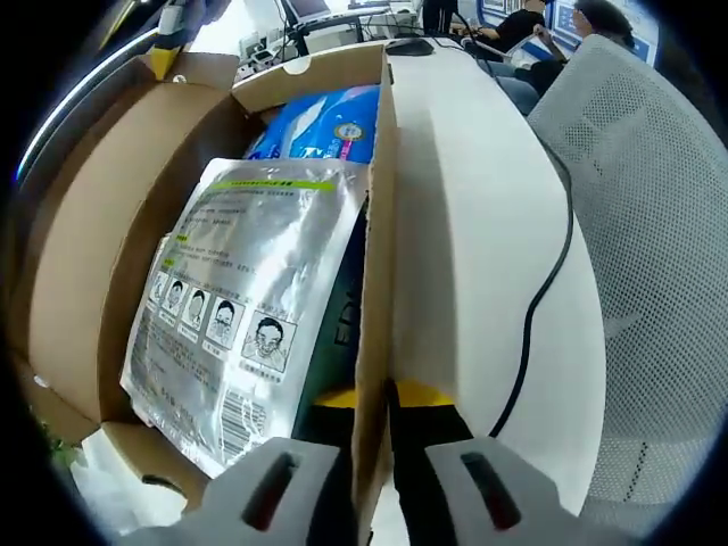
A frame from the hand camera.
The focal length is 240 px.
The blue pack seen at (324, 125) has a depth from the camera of 12 centimetres.
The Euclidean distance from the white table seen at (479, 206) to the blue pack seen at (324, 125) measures 12 centimetres.
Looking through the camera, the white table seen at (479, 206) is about 15 centimetres away.
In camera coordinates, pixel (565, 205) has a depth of 14 centimetres.
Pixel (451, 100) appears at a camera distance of 21 centimetres.
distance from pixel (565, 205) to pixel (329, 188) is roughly 18 centimetres
